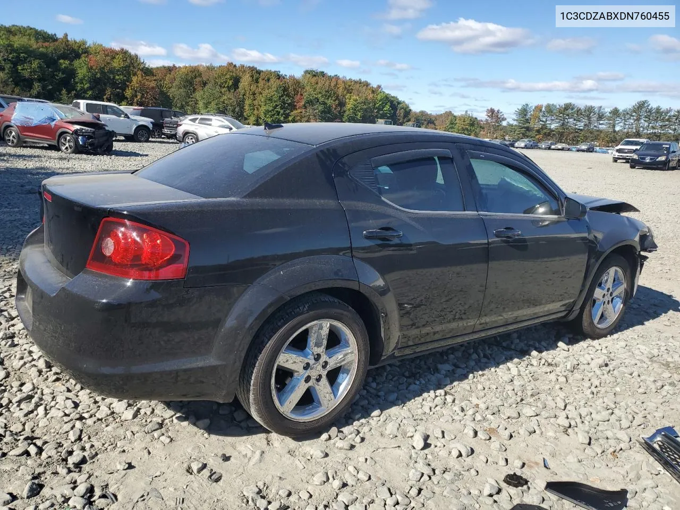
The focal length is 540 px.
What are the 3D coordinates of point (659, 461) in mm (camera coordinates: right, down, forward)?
(1775, 1151, 3002)

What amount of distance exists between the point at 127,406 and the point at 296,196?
155 cm

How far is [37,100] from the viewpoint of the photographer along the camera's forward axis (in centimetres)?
2114

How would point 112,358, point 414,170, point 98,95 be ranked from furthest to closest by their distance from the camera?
1. point 98,95
2. point 414,170
3. point 112,358

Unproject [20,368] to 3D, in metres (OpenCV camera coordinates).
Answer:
(-2.02, 0.72, 3.41)

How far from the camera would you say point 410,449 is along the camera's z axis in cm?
294

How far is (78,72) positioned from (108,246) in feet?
213

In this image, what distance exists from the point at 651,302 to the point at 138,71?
2873 inches

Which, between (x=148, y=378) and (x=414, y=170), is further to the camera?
(x=414, y=170)

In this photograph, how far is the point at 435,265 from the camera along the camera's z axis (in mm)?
3295

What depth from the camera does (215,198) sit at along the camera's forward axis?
2725 millimetres

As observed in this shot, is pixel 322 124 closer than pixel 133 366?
No

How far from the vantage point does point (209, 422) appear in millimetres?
3021

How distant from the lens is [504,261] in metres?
3.67

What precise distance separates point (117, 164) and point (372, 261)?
1400cm

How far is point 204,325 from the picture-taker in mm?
2514

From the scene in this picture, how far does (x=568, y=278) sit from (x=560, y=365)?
0.68 meters

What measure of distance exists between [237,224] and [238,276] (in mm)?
254

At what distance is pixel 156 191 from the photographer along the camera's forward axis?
291 centimetres

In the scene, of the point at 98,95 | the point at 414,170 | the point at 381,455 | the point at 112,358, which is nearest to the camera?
the point at 112,358

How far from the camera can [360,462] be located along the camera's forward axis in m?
2.80

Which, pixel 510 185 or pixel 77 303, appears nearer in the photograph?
pixel 77 303

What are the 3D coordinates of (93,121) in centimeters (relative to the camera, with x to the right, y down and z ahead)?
(-802, -432, 1753)
